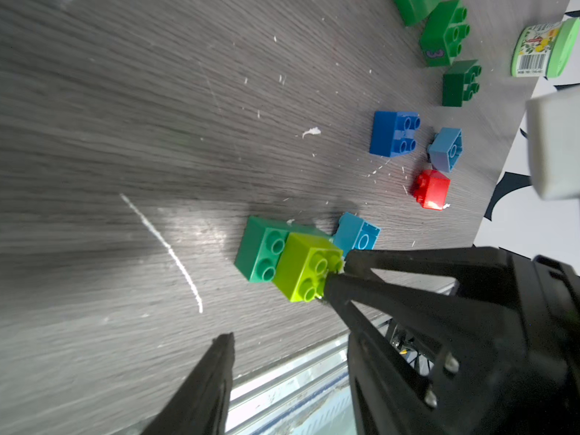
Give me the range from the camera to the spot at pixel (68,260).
0.097 m.
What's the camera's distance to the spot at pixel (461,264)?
0.123 m.
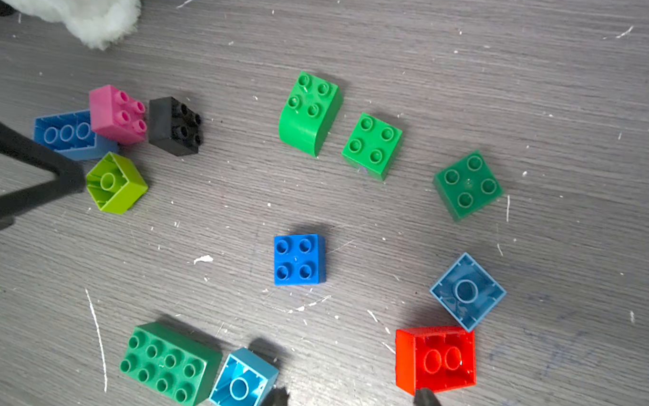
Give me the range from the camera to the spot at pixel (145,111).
0.297 m.
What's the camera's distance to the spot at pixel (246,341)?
0.239 m.
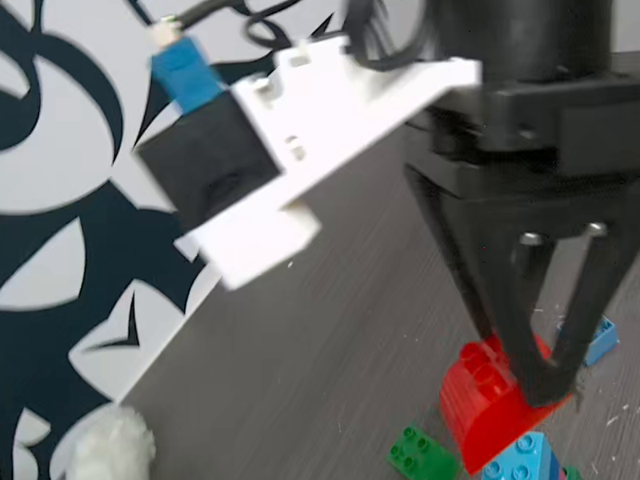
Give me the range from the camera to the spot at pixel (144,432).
0.535 m.
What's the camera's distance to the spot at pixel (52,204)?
0.664 m.
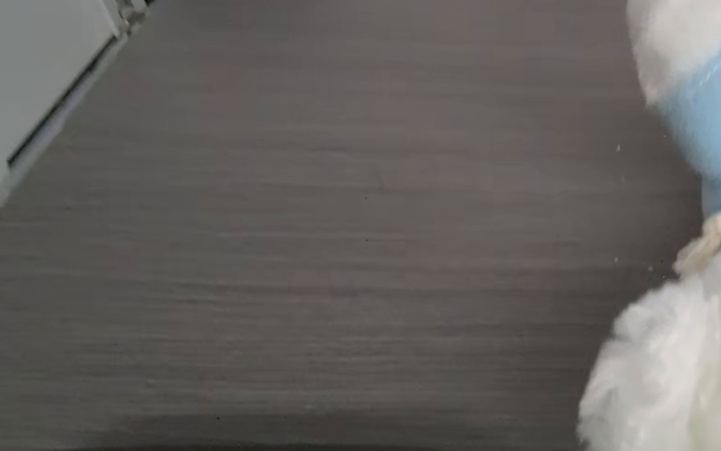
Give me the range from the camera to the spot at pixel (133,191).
0.331 m.
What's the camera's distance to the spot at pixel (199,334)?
0.266 m.
